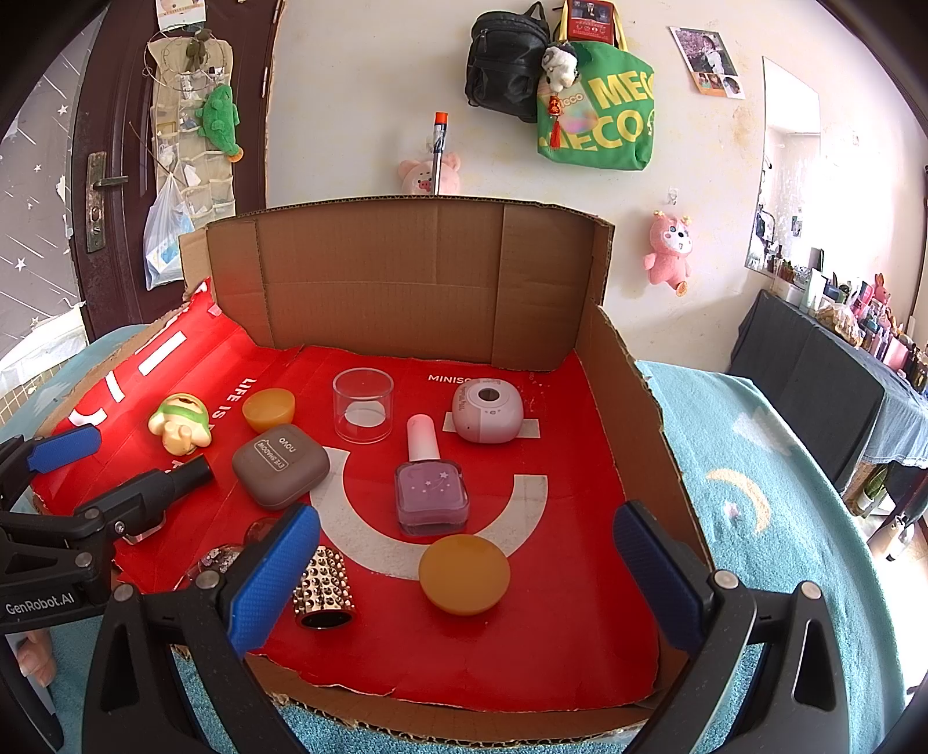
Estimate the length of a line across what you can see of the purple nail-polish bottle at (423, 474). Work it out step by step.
Actual span ~ 3.2 cm
Endpoints: (395, 476), (460, 472)
Apparent span = sqrt((460 - 395)**2 + (476 - 472)**2) = 65 px
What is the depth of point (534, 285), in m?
0.26
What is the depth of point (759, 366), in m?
0.89
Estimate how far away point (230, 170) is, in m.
0.77
